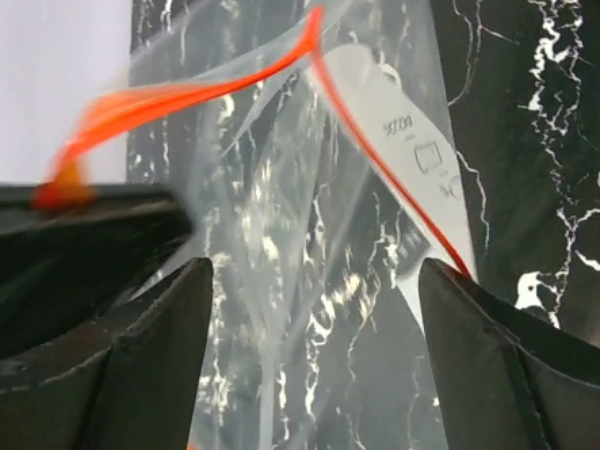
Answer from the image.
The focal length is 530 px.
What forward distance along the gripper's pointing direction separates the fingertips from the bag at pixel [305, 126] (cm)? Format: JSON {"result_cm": 20.1}
